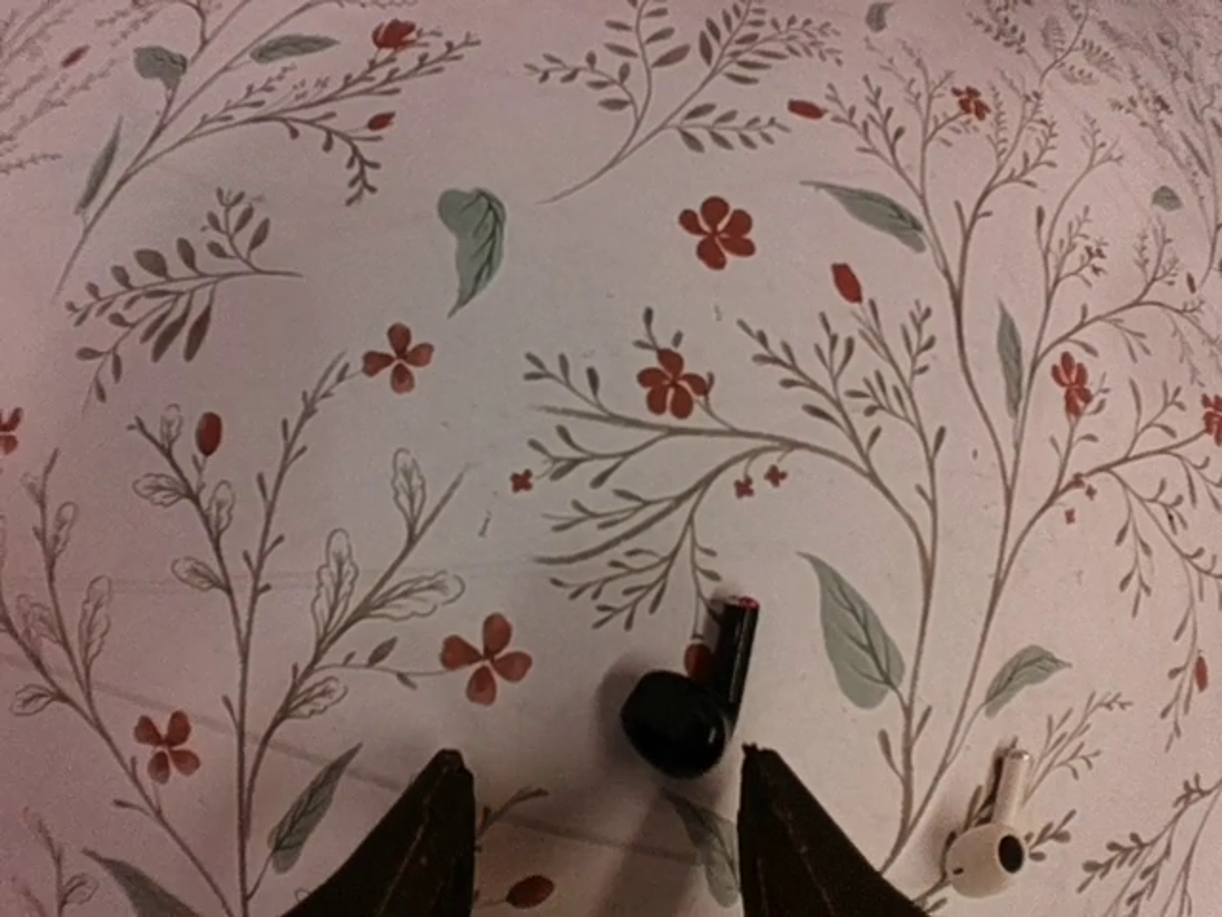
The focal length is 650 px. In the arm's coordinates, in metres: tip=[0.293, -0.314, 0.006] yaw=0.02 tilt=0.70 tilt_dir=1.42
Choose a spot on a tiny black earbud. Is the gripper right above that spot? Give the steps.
Tiny black earbud: pixel (676, 721)
Where the gripper would land: (602, 770)
Gap right in the picture ≈ 0.011 m
Gap up in the picture ≈ 0.009 m
Picture right, in the arm's axes = (cos(yaw), sin(yaw)) = (cos(0.02), sin(0.02)) = (1.000, 0.020)
Picture up, in the arm's axes = (-sin(yaw), cos(yaw)) = (-0.020, 1.000)
Move = gap right × picture right + gap up × picture up = 0.011 × (1.000, 0.020) + 0.009 × (-0.020, 1.000) = (0.011, 0.009) m
Target = tip + move = (0.293, -0.314) + (0.011, 0.009) = (0.304, -0.305) m
Distance to move = √(0.011² + 0.009²) = 0.014 m
Lined up (within 0.02 m)? 0.014 < 0.02, so yes
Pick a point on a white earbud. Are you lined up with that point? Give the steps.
White earbud: pixel (986, 854)
Where the gripper would land: (602, 770)
Gap right in the picture ≈ 0.070 m
Gap up in the picture ≈ -0.023 m
Picture right, in the arm's axes = (cos(yaw), sin(yaw)) = (cos(0.02), sin(0.02)) = (1.000, 0.020)
Picture up, in the arm's axes = (-sin(yaw), cos(yaw)) = (-0.020, 1.000)
Move = gap right × picture right + gap up × picture up = 0.070 × (1.000, 0.020) + (-0.023) × (-0.020, 1.000) = (0.070, -0.022) m
Target = tip + move = (0.293, -0.314) + (0.070, -0.022) = (0.363, -0.336) m
Distance to move = √(0.070² + (-0.022)²) = 0.073 m
Lined up (within 0.02 m)? 0.073 ≥ 0.02, so no
